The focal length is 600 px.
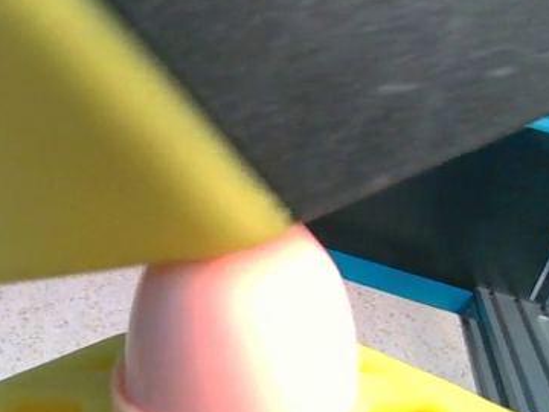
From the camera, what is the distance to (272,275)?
0.054 metres

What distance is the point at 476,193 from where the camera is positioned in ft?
2.229

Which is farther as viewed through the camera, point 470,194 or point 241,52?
point 470,194

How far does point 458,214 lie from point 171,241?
26.72 inches

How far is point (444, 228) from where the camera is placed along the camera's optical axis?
702mm

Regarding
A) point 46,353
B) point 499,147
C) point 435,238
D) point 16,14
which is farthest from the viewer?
point 435,238

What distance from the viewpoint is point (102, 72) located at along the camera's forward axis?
4.1 centimetres

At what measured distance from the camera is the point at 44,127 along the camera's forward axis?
0.044 meters

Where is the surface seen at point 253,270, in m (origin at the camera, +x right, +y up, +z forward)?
(-0.002, -0.006, 0.054)

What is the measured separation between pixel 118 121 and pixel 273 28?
0.043 ft

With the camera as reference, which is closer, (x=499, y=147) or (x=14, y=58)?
(x=14, y=58)

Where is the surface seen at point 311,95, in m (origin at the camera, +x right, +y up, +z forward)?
(0.003, 0.008, 0.045)

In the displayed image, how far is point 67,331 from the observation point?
1.589 ft

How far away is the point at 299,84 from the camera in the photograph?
0.145ft

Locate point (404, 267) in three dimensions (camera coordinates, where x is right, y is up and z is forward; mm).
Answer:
(152, -71, 728)

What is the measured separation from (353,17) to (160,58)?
0.57 inches

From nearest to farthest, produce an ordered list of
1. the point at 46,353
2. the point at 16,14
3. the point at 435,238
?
the point at 16,14
the point at 46,353
the point at 435,238

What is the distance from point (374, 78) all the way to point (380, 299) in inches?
24.45

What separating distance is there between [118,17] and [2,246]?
27mm

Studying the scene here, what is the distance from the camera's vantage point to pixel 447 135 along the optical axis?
0.158ft

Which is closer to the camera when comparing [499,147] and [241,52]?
[241,52]

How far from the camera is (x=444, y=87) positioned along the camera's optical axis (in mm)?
47

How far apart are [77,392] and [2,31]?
0.046m
